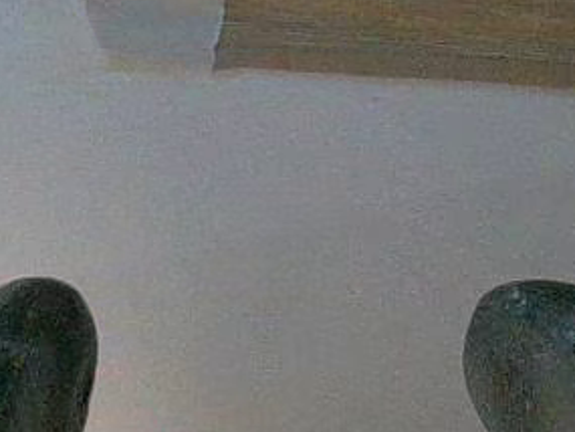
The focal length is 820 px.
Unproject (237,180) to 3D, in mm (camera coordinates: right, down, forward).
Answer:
(-17, -12, 273)

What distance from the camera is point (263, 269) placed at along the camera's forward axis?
0.31 metres

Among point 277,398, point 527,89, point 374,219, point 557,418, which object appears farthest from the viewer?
point 277,398

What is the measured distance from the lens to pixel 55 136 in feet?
0.93

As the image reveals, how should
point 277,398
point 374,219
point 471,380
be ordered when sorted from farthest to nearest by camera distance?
point 277,398
point 374,219
point 471,380

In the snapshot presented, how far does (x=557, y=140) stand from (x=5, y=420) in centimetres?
18.3

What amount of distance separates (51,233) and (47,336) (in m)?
0.27

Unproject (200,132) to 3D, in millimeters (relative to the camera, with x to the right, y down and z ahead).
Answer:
(-28, -26, 259)

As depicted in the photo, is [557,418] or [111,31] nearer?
[557,418]

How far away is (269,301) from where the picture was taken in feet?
1.07

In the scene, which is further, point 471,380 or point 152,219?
point 152,219

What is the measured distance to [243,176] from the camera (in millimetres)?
270

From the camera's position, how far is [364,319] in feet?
1.03

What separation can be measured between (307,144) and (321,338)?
0.367ft

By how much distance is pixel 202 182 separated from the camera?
279mm

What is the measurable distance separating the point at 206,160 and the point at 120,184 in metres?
0.04

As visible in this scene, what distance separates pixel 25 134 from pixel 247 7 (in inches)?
4.51

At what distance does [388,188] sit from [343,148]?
0.066ft

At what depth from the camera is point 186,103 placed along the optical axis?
0.25m

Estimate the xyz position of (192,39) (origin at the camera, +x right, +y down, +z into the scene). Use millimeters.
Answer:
(-27, -50, 231)

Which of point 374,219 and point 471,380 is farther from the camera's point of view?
point 374,219

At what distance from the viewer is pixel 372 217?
266 millimetres

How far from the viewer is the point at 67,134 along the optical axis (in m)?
0.28
